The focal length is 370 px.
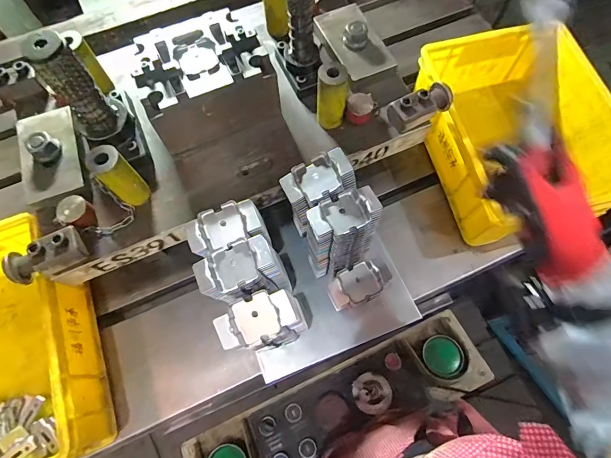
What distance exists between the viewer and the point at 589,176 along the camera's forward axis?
62.4 cm

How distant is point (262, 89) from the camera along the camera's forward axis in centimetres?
50.3

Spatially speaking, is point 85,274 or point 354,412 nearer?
point 85,274

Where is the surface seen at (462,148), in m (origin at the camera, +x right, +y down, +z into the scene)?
(0.243, -0.125, 0.570)

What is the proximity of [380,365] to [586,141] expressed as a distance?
53.2 centimetres

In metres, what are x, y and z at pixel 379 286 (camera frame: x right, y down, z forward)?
(0.109, 0.085, 0.542)

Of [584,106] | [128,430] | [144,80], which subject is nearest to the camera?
[144,80]

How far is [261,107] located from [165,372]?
1.412 ft

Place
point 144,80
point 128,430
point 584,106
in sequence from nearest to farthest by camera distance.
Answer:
point 144,80, point 128,430, point 584,106

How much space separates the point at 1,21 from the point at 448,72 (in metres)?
0.92

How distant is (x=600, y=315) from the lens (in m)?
0.34

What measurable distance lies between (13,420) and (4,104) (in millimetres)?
494

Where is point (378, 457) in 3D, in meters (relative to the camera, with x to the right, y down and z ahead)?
(0.088, 0.275, 0.441)

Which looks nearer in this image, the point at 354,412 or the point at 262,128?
the point at 262,128

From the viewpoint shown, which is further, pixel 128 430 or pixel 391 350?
pixel 391 350

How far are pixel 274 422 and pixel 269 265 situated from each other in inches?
14.52

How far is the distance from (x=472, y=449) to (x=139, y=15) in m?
0.92

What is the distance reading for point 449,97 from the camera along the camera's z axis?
55.5 cm

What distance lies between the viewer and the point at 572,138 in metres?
0.66

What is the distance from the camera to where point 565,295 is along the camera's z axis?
1.124 ft

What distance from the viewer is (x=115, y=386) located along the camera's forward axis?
557mm

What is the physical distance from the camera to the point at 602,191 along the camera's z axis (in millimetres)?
600

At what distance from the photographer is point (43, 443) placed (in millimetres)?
513
